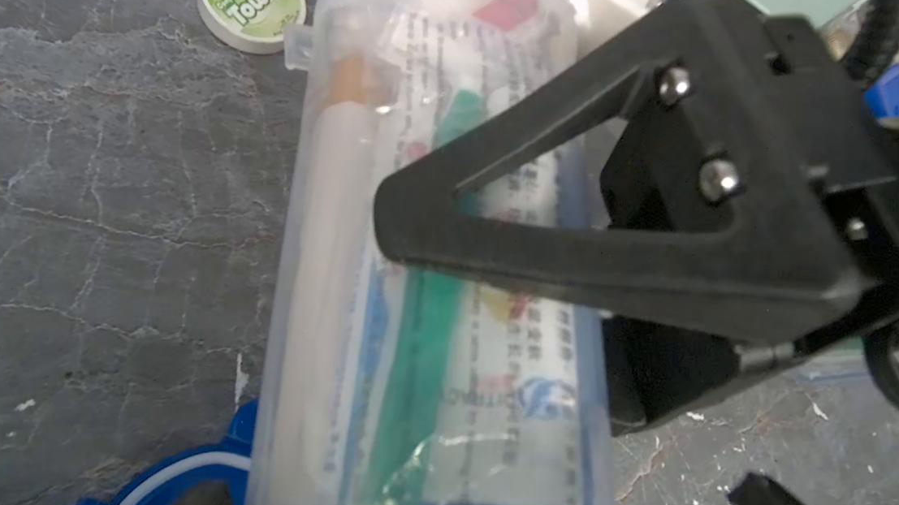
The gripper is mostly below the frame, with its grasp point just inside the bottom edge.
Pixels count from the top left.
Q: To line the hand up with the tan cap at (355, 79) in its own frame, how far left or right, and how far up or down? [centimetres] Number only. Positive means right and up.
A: -2.8, 5.2
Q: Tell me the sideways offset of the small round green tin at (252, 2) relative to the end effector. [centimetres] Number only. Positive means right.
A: -10.2
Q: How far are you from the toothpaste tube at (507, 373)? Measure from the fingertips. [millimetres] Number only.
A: 20
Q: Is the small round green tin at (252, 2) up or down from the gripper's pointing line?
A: up
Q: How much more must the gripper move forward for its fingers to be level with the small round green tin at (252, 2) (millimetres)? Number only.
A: 192
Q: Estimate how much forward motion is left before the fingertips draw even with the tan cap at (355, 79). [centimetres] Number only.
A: 5.9
